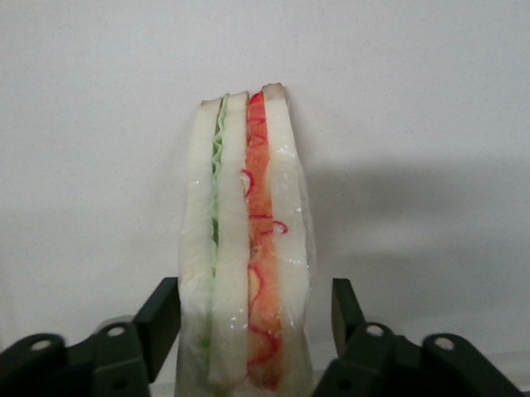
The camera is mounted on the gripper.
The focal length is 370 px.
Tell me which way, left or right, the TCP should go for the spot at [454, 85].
For the spot at [454, 85], it's right.
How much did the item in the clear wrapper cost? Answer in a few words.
Can't tell from the photo.
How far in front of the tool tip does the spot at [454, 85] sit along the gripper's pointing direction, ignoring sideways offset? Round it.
5 centimeters from the fingertips.
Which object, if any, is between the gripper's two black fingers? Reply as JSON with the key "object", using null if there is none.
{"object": "sandwich"}
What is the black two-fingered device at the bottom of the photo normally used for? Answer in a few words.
Gripping and picking up objects.
